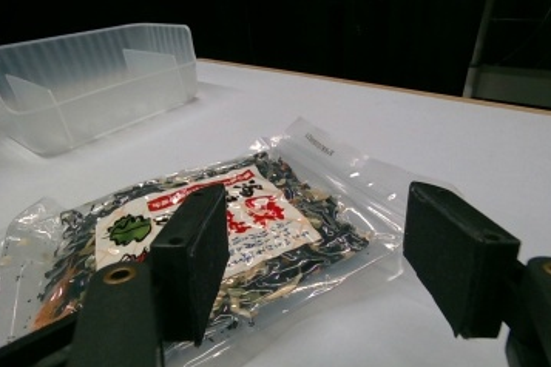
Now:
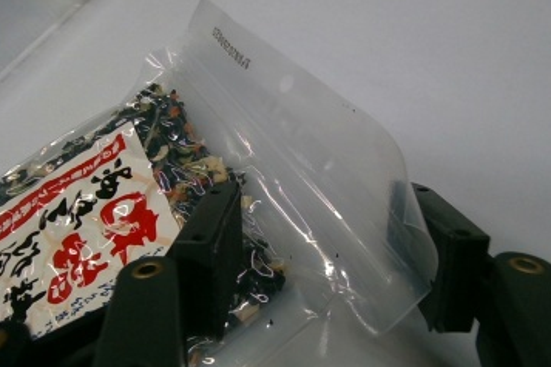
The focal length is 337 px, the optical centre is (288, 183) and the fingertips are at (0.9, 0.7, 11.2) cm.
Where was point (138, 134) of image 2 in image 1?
[260, 172]
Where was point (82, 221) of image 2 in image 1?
[229, 205]
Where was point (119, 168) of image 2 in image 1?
[253, 184]
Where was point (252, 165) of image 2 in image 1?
[341, 195]
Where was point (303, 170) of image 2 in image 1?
[373, 199]
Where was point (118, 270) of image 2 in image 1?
[260, 229]
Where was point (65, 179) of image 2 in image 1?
[209, 185]
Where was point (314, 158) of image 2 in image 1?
[380, 194]
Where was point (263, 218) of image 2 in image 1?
[351, 217]
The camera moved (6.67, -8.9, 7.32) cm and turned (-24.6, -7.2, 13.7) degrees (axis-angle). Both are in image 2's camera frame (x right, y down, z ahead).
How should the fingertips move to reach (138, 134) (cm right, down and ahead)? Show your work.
In image 1: (260, 172)
Lens distortion: small
Corrected for the turn = (260, 172) rotated by (24.6, 7.2, -13.7) degrees = (281, 20)
Parallax in x = 281 − 138 = 143 px
Pixels from centre = 281 − 288 = -7 px
Depth = (focal length × move right − pixels from centre × move ahead) / parallax = (337 × 6.67 − (-7) × 7.32) / 143 = (2247.79 − (-51.24)) / 143 = 2299.03 / 143 = 16.1 cm
Right of the camera = (x − centre x) × depth / focal length = (138 − 288) × 16.1 / 337 = -7.2 cm
Down from the camera = (y − centre y) × depth / focal length = (134 − 183) × 16.1 / 337 = -2.3 cm
From the fingertips = (right, down, depth) − fingertips = (-7.2, -2.3, 16.1) − (0.9, 0.7, 11.2) = (-8.1, -3.0, 4.9) cm
Between the fingers? no
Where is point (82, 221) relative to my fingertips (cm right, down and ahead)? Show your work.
In image 1: (229, 205)
Lens distortion: small
Corrected for the turn = (229, 205) rotated by (24.6, 7.2, -13.7) degrees = (259, 66)
Parallax in x = 259 − 82 = 177 px
Pixels from centre = 259 − 288 = -29 px
Depth = (focal length × move right − pixels from centre × move ahead) / parallax = (337 × 6.67 − (-29) × 7.32) / 177 = (2247.79 − (-212.28)) / 177 = 2460.07 / 177 = 13.9 cm
Right of the camera = (x − centre x) × depth / focal length = (82 − 288) × 13.9 / 337 = -8.5 cm
Down from the camera = (y − centre y) × depth / focal length = (221 − 183) × 13.9 / 337 = 1.6 cm
From the fingertips = (right, down, depth) − fingertips = (-8.5, 1.6, 13.9) − (0.9, 0.7, 11.2) = (-9.4, 0.9, 2.7) cm
Between the fingers? no
